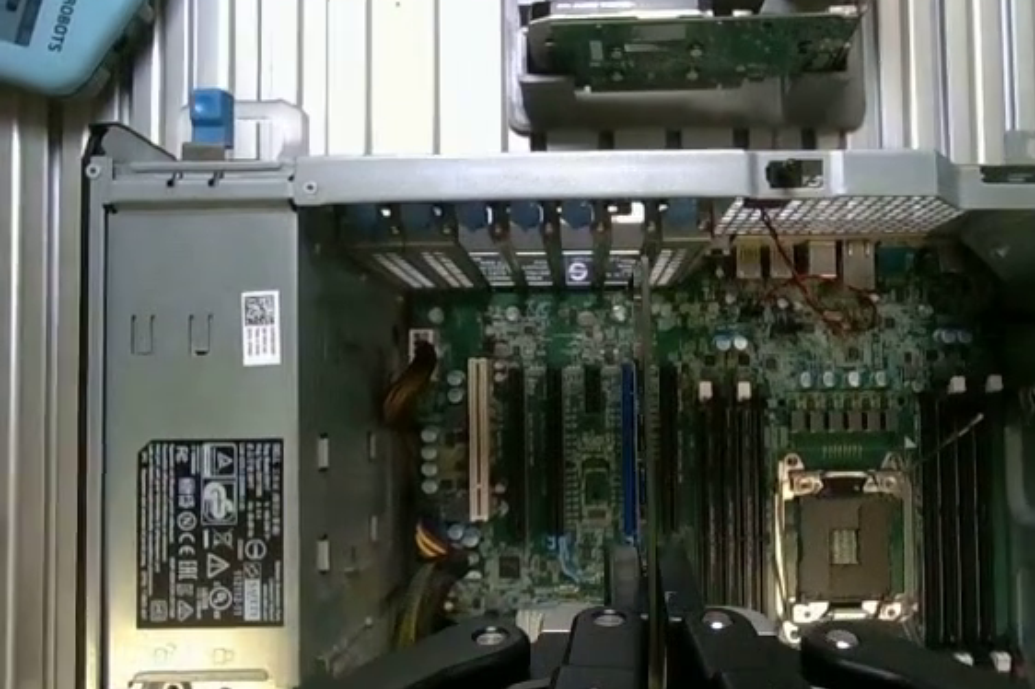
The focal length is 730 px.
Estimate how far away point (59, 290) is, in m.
0.411
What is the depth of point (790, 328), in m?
0.396
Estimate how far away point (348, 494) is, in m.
0.303
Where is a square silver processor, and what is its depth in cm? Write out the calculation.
Location: (844, 524)
Edge pixels: (776, 548), (916, 548)
Size in the image = 916 − 776 = 140 px
Physical size ≈ 7.8 cm
Depth = focal length × physical size ÷ size in the image = 730 × 7.8 ÷ 140 = 40.7 cm
